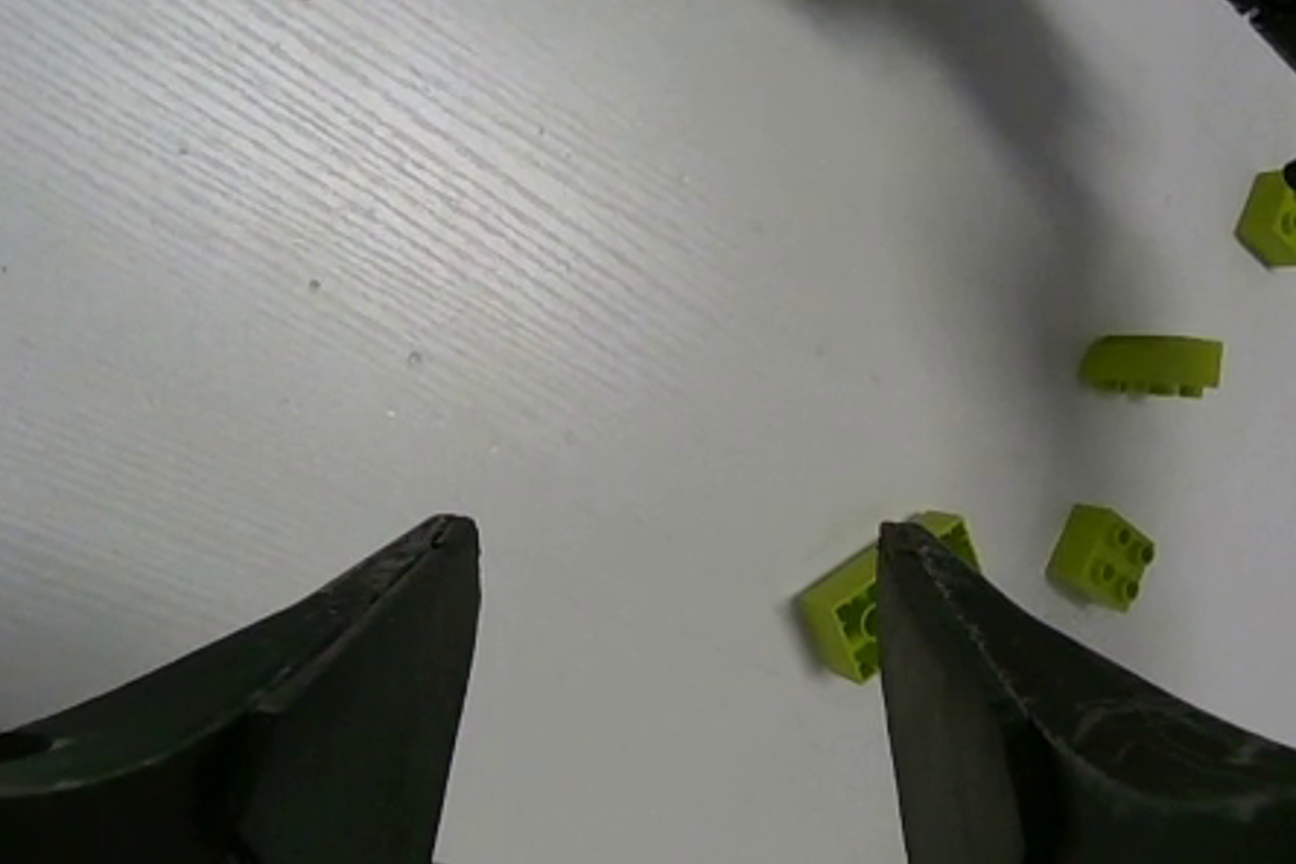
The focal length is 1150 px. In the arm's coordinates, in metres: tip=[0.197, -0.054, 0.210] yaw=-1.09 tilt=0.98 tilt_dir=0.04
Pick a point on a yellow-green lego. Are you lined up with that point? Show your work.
Yellow-green lego: pixel (1101, 553)
Going straight down, the gripper lands at: (316, 458)
Offset right in the picture ≈ 0.294 m
Offset up in the picture ≈ -0.047 m
Picture right, in the arm's axes = (cos(yaw), sin(yaw)) = (cos(-1.09), sin(-1.09)) = (0.462, -0.887)
Picture up, in the arm's axes = (-sin(yaw), cos(yaw)) = (0.887, 0.462)
Move = offset right · picture right + offset up · picture up = 0.294 · (0.462, -0.887) + (-0.047) · (0.887, 0.462) = (0.094, -0.282) m
Goal = tip + move = (0.197, -0.054) + (0.094, -0.282) = (0.291, -0.336) m
Length of the move = √(0.094² + (-0.282)²) = 0.297 m
Lined up (within 0.02 m)? 0.297 ≥ 0.02, so no
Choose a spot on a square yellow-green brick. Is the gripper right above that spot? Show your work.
Square yellow-green brick: pixel (836, 608)
Going straight down, the gripper lands at: (316, 458)
Offset right in the picture ≈ 0.165 m
Offset up in the picture ≈ -0.056 m
Picture right, in the arm's axes = (cos(yaw), sin(yaw)) = (cos(-1.09), sin(-1.09)) = (0.462, -0.887)
Picture up, in the arm's axes = (-sin(yaw), cos(yaw)) = (0.887, 0.462)
Move = offset right · picture right + offset up · picture up = 0.165 · (0.462, -0.887) + (-0.056) · (0.887, 0.462) = (0.027, -0.172) m
Goal = tip + move = (0.197, -0.054) + (0.027, -0.172) = (0.224, -0.226) m
Length of the move = √(0.027² + (-0.172)²) = 0.174 m
Lined up (within 0.02 m)? 0.174 ≥ 0.02, so no
